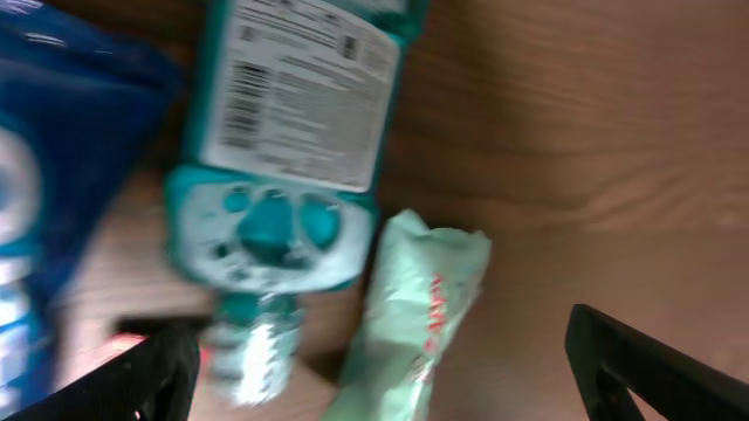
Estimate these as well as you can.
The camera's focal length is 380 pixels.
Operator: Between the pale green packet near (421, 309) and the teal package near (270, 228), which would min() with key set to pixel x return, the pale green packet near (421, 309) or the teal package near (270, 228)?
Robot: the teal package
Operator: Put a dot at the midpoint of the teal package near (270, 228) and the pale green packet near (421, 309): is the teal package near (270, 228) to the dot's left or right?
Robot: left
